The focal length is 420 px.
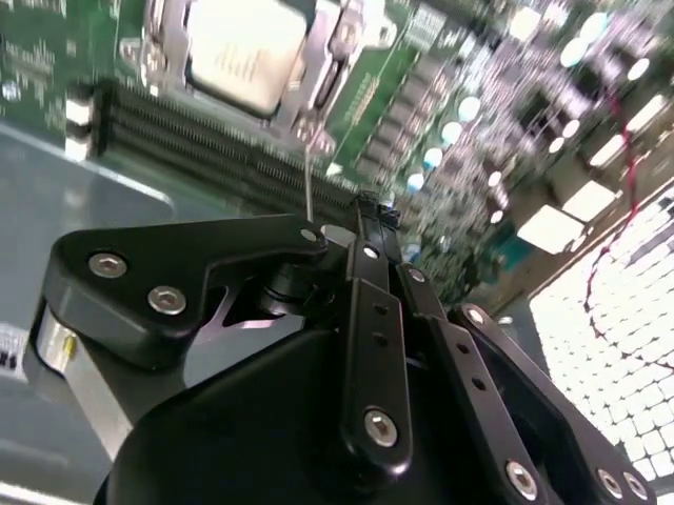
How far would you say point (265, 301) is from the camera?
0.11 m

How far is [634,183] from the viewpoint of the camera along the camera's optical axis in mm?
167

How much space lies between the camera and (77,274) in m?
0.07

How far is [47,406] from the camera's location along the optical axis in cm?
13.8

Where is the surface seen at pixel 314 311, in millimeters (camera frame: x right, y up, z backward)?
(-5, -16, -110)

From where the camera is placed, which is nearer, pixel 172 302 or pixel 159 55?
pixel 172 302

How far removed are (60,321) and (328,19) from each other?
0.14 meters

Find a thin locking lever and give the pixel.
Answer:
(308, 175)

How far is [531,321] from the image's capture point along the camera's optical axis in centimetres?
19.2

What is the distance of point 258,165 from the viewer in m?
0.21

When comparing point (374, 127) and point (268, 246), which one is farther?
point (374, 127)

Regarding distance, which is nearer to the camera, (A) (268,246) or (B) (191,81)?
(A) (268,246)

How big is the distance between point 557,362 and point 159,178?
0.684 feet

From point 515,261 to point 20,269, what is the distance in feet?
0.74

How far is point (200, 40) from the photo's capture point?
16.6 cm

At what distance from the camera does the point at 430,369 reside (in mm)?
91

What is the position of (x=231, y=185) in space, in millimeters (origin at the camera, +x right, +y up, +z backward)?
(-54, 34, -219)

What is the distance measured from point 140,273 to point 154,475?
0.04m
